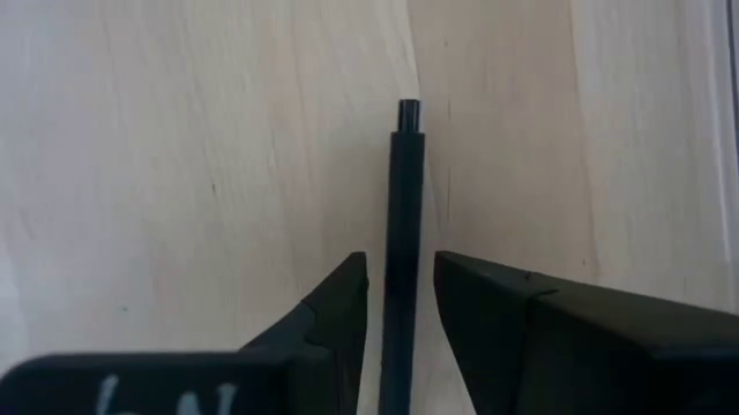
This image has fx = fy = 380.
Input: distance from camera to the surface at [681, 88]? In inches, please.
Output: 4.5 inches
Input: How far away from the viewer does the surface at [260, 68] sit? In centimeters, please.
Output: 11.9 centimeters
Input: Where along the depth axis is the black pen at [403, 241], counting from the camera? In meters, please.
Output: 0.119 meters
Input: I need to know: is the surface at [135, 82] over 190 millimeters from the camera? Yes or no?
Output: no
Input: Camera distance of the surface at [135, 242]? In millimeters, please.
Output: 126 millimeters
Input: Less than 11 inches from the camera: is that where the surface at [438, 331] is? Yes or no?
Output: yes
